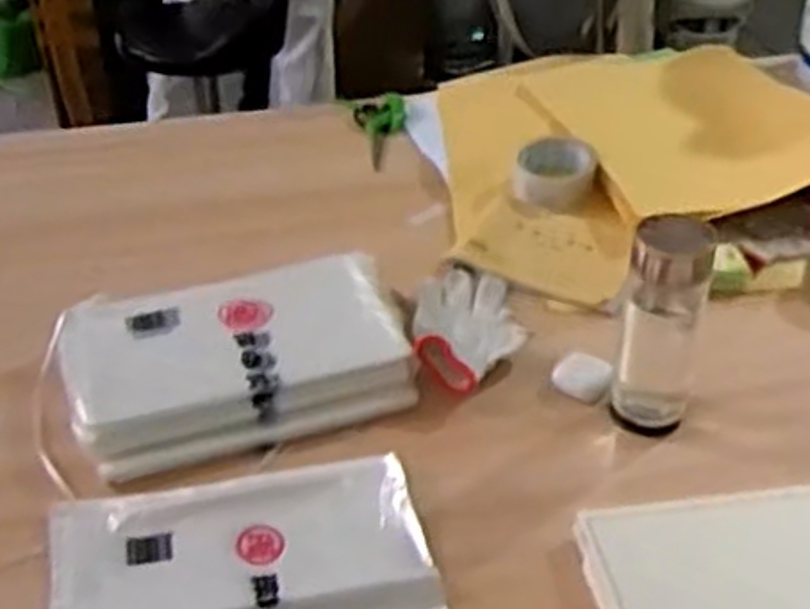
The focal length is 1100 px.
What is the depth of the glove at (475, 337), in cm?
111.5
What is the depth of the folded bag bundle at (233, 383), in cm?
105.1
